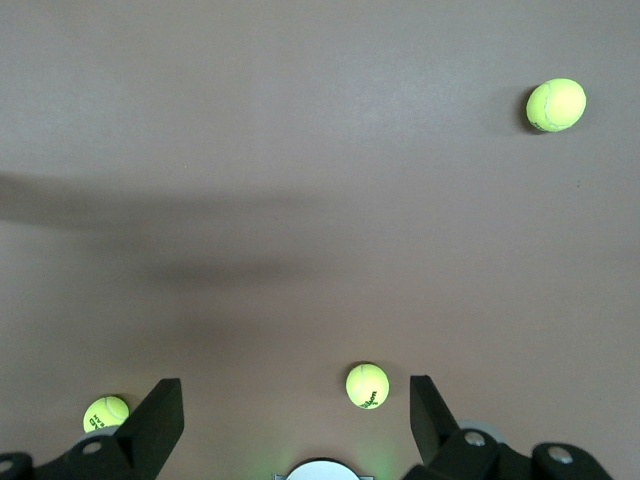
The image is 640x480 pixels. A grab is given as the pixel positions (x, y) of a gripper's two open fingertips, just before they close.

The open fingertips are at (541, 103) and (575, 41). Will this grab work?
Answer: No

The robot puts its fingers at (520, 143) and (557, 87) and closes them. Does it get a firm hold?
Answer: No

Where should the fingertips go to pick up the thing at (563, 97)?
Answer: [[550, 72], [551, 139]]

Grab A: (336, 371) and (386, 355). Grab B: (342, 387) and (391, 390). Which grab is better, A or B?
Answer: B

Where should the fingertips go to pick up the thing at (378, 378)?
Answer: [[341, 386], [394, 380]]

